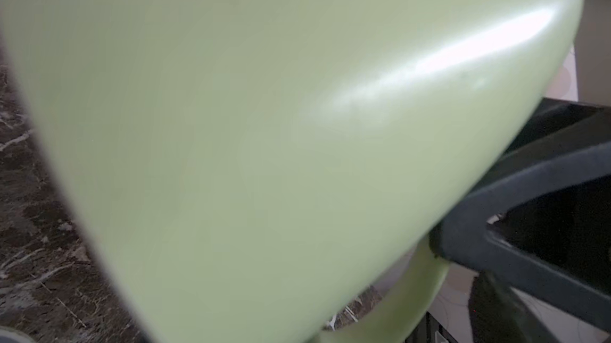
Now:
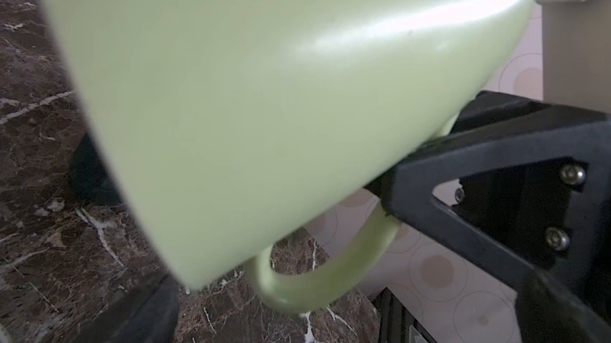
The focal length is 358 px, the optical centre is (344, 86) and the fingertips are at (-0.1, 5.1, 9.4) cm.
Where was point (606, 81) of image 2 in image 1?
out of view
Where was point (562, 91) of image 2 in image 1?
[605, 91]
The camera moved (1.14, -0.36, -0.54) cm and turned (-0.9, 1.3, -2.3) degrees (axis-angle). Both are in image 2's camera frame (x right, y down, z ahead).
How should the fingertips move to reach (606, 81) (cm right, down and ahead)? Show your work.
Match in image 1: out of view, so can't triangulate
Depth ≈ 14.3 cm
Right of the camera = (x − centre x) × depth / focal length = (606 − 344) × 14.3 / 358 = 10.5 cm
Down from the camera = (y − centre y) × depth / focal length = (81 − 86) × 14.3 / 358 = -0.2 cm
Offset = (right, down, depth) − fingertips = (10.5, -0.2, 14.3) − (-0.1, 5.1, 9.4) = (10.6, -5.3, 4.9) cm
Between the fingers? no
